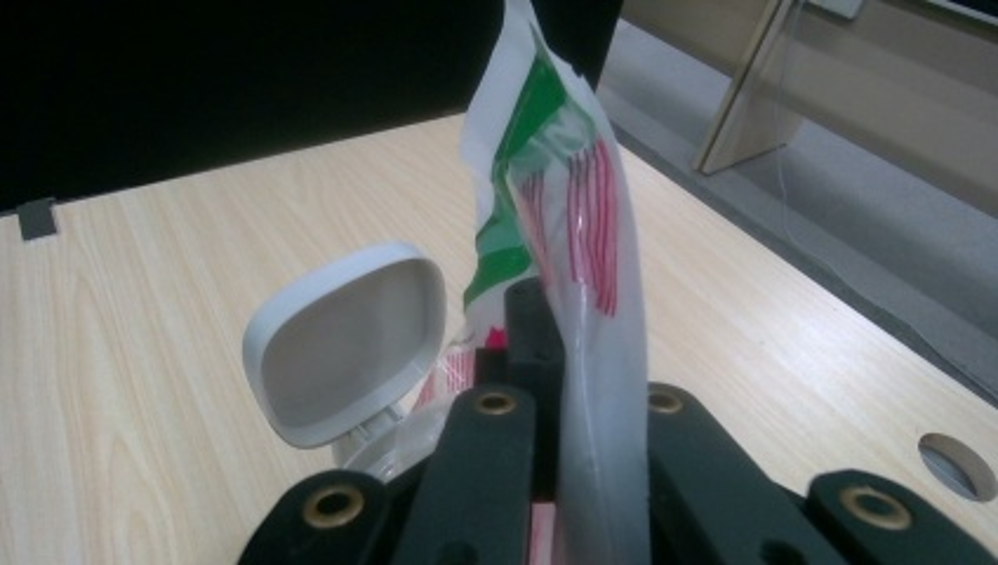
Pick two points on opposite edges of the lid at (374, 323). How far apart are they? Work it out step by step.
True size ~ 7.3 cm
Edges: (256, 397), (440, 282)
Size in pixels = sqrt((440 - 256)**2 + (397 - 282)**2) = 217 px
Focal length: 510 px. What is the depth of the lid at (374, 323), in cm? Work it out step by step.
Depth = focal length * true size / size in pixels = 510 * 7.3 / 217 = 17.2 cm
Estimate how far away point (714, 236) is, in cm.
50.6
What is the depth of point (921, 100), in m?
1.304
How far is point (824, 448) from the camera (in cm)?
35.1
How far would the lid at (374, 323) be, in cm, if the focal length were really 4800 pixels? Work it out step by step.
Depth = focal length * true size / size in pixels = 4800 * 7.3 / 217 = 161.5 cm
